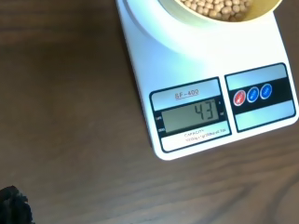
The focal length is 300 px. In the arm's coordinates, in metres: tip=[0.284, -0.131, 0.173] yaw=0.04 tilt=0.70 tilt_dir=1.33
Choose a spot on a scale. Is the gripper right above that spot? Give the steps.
Scale: at (197, 74)
Spot straight below the gripper: (123, 182)
Error right in the picture ≈ 0.060 m
Error up in the picture ≈ 0.097 m
Picture right, in the arm's axes = (cos(yaw), sin(yaw)) = (cos(0.04), sin(0.04)) = (0.999, 0.040)
Picture up, in the arm's axes = (-sin(yaw), cos(yaw)) = (-0.040, 0.999)
Move = error right · picture right + error up · picture up = 0.060 · (0.999, 0.040) + 0.097 · (-0.040, 0.999) = (0.056, 0.099) m
New position = tip + move = (0.284, -0.131) + (0.056, 0.099) = (0.340, -0.032) m
Length of the move = √(0.056² + 0.099²) = 0.114 m
Lined up (within 0.02 m)? 0.114 ≥ 0.02, so no
